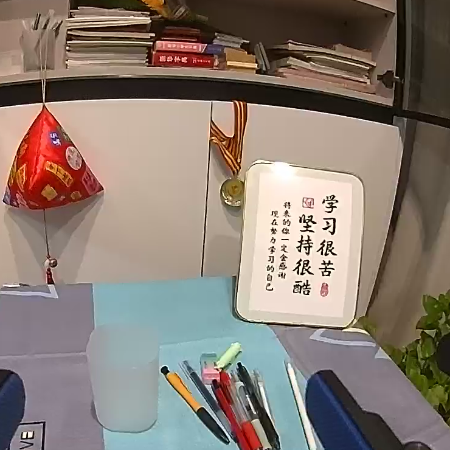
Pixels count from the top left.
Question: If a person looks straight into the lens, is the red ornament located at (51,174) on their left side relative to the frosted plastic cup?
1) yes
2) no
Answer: 2

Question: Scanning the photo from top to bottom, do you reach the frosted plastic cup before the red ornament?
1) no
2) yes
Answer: 1

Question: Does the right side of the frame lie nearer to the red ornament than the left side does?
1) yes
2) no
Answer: 2

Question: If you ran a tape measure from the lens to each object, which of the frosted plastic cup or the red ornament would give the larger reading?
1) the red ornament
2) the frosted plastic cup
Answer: 1

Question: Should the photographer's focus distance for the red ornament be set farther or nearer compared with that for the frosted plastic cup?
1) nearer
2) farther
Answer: 2

